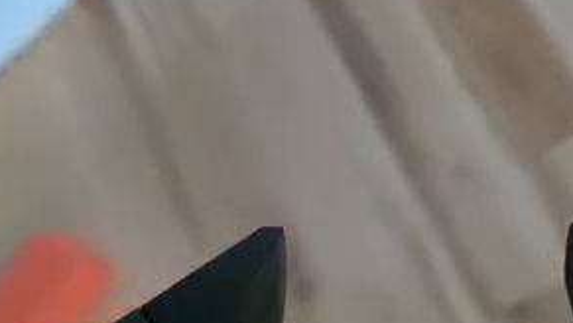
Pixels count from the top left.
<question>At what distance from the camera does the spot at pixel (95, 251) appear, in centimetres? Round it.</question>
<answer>about 31 centimetres</answer>
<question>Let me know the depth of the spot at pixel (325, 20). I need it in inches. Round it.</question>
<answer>about 12 inches</answer>
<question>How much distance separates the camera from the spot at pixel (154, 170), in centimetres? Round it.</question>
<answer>about 31 centimetres</answer>
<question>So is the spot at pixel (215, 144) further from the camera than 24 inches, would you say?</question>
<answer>nope</answer>
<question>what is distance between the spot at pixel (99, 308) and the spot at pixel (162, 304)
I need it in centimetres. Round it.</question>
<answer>about 24 centimetres</answer>
